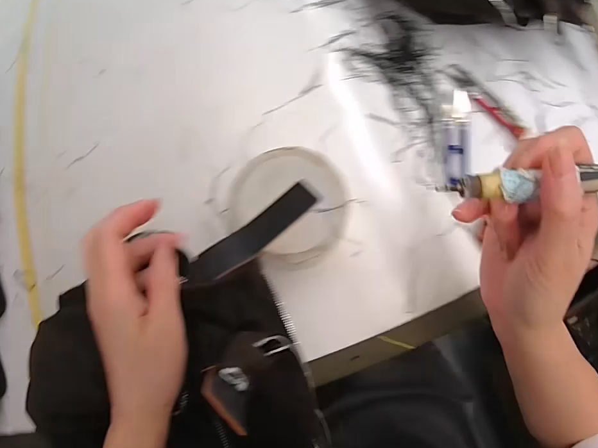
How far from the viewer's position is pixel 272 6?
383mm

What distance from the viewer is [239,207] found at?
11.79 inches

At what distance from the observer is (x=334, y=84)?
0.35 m

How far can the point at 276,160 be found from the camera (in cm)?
30.1

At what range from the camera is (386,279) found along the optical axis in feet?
1.04

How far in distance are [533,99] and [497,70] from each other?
0.05 m

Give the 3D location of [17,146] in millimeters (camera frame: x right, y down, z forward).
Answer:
(-339, -78, 375)

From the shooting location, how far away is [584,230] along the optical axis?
0.524ft

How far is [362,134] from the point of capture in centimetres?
34.4

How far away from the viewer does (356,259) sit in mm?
321

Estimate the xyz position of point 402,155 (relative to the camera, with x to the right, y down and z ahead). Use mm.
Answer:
(92, -61, 338)

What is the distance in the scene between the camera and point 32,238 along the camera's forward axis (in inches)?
13.85

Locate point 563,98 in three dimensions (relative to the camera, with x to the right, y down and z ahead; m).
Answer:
(0.275, -0.128, 0.331)
